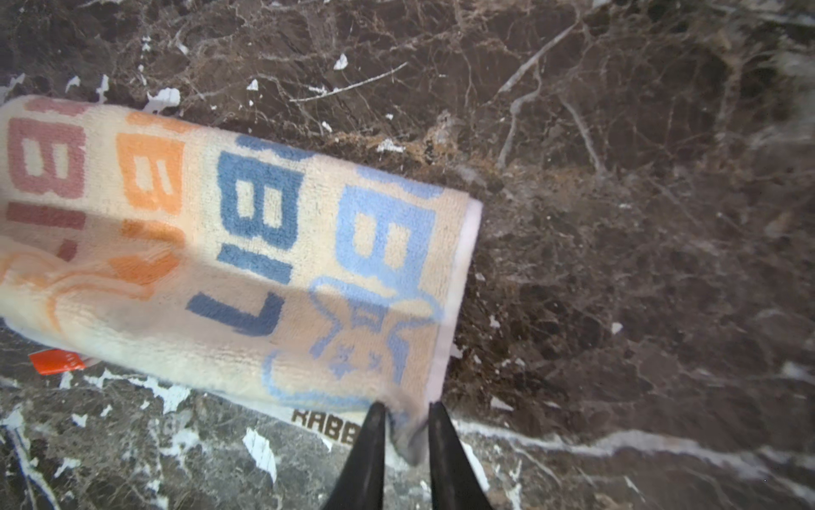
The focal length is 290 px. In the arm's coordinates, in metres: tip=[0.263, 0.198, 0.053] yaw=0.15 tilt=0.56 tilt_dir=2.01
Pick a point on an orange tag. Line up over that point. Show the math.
Orange tag: at (69, 364)
Spot straight below the gripper: (406, 405)
Error right in the picture ≈ -0.188 m
Error up in the picture ≈ 0.001 m
Picture right, in the arm's axes = (cos(yaw), sin(yaw)) = (cos(0.15), sin(0.15)) = (0.989, 0.149)
Picture up, in the arm's axes = (-sin(yaw), cos(yaw)) = (-0.149, 0.989)
Move = error right · picture right + error up · picture up = -0.188 · (0.989, 0.149) + 0.001 · (-0.149, 0.989) = (-0.186, -0.027) m
New position = tip + move = (0.263, 0.198) + (-0.186, -0.027) = (0.077, 0.171) m
Length of the move = √((-0.186)² + (-0.027)²) = 0.188 m
Lined up before the move (within 0.02 m)? 0.188 ≥ 0.02, so no
